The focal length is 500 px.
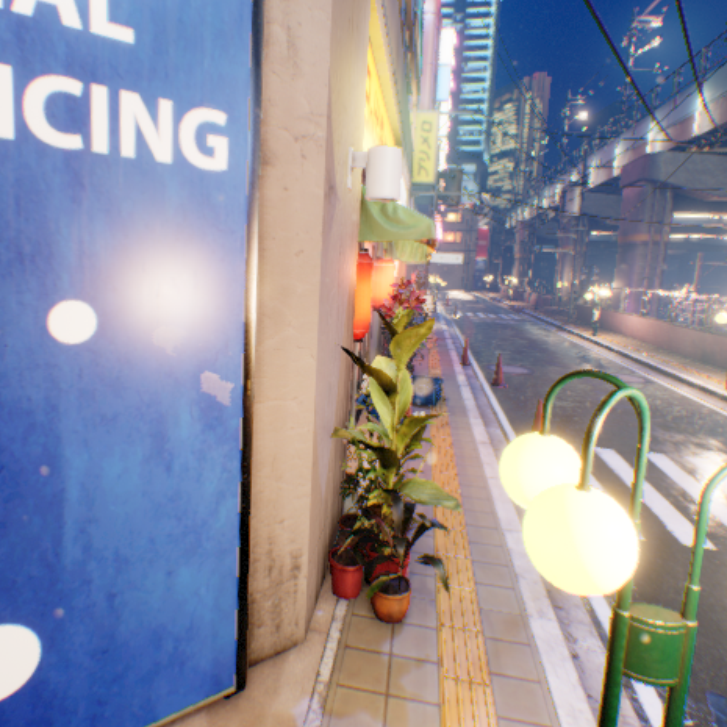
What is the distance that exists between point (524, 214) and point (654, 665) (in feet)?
218

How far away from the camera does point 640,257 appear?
91.5ft

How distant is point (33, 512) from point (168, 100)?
6.74 feet

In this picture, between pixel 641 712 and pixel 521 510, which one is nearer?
pixel 641 712

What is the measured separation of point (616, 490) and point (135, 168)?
7414 millimetres

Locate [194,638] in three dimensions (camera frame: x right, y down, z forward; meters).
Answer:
(-0.98, 1.58, 2.95)

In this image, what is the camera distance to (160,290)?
2436mm

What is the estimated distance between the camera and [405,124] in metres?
11.6

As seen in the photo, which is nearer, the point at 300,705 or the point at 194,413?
the point at 194,413

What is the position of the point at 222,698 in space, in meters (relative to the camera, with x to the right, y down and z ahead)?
(-0.90, 2.09, 3.25)

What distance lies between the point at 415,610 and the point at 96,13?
4438 mm

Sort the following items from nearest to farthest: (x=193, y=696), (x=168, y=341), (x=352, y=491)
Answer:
(x=168, y=341) → (x=193, y=696) → (x=352, y=491)

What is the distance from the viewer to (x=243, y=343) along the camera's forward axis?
2.78m

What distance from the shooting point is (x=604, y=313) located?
27.2 meters

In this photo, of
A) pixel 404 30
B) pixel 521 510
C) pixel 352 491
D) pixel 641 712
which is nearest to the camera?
pixel 641 712

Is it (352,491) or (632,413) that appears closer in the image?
(352,491)

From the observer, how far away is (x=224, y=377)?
2745mm

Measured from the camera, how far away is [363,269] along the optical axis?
5147mm

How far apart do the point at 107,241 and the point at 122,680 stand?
2.32m

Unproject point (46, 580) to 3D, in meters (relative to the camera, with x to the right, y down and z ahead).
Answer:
(-1.53, 1.04, 2.38)

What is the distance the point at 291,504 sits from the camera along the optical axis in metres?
3.48

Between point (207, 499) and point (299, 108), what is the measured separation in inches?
93.8

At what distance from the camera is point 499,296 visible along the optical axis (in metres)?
59.9
